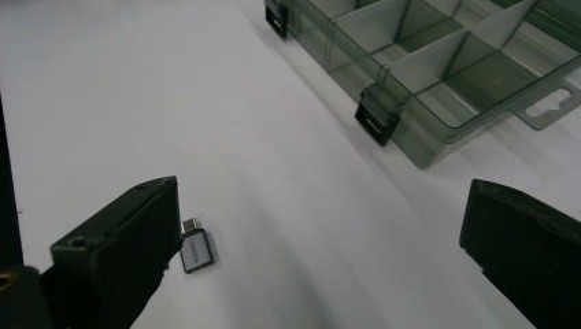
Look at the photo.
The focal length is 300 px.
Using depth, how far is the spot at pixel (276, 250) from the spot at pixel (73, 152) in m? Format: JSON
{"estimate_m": 0.144}

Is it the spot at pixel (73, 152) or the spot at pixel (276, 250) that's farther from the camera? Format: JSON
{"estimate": "spot at pixel (73, 152)"}

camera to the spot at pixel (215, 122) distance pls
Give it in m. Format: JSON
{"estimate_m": 0.196}

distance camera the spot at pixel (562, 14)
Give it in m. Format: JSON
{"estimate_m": 0.184}

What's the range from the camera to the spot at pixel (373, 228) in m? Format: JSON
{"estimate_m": 0.157}

